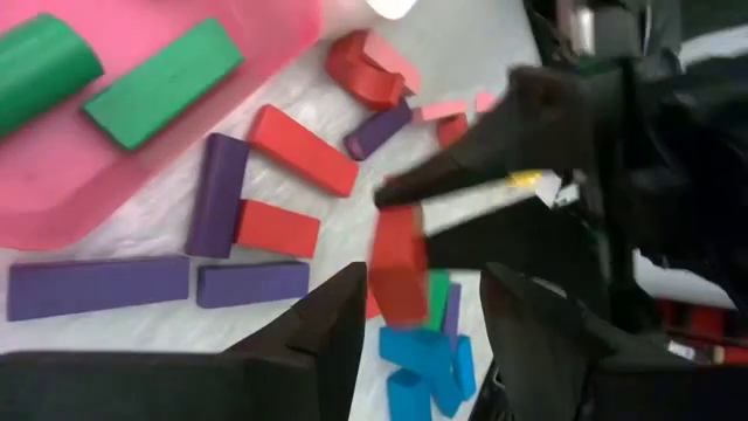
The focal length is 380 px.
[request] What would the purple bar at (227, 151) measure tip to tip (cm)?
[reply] 7.5 cm.
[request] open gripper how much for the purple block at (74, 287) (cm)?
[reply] 2.5 cm.
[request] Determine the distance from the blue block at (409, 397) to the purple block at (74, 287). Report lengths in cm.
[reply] 28.1 cm.
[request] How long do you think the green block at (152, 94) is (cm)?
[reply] 8.9 cm.
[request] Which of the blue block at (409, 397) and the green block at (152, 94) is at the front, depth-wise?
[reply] The green block.
